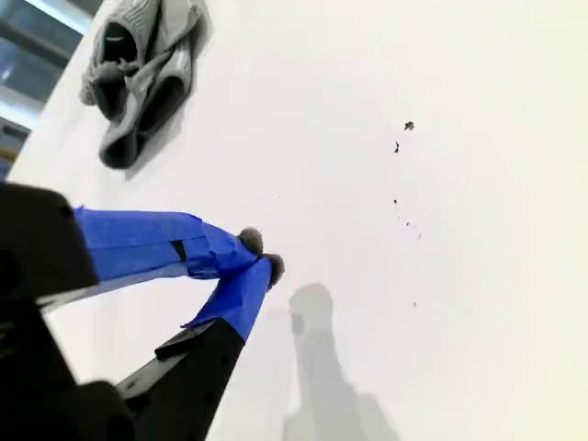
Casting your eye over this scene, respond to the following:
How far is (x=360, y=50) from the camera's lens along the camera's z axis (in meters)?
0.180

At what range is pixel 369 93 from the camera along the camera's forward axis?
0.167m

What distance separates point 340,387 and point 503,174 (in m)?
0.083

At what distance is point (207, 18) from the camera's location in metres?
0.318

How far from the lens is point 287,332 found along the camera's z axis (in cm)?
16.1

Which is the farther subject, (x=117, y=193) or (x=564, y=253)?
(x=117, y=193)

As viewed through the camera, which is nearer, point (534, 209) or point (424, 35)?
point (534, 209)

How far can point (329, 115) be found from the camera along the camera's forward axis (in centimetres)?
18.1

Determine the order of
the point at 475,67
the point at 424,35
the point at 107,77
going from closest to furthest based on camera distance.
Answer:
1. the point at 475,67
2. the point at 424,35
3. the point at 107,77

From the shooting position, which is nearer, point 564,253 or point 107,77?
point 564,253

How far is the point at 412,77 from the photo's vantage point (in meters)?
0.153

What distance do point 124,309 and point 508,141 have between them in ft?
0.784

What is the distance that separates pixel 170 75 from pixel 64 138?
0.330 meters

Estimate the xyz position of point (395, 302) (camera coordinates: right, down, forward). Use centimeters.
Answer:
(3.1, 2.6, 13.0)

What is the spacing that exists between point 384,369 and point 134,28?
1.032 feet

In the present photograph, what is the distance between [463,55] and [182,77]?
21.8 cm

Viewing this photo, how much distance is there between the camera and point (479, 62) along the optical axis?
0.135 m

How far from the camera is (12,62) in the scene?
2.014 m

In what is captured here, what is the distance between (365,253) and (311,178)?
0.047 metres

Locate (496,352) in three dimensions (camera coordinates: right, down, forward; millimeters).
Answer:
(50, 33, 105)

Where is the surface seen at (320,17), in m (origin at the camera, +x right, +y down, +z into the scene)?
(0.011, -0.102, 0.210)

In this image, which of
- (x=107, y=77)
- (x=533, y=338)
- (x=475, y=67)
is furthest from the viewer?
(x=107, y=77)

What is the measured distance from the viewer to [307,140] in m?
0.187
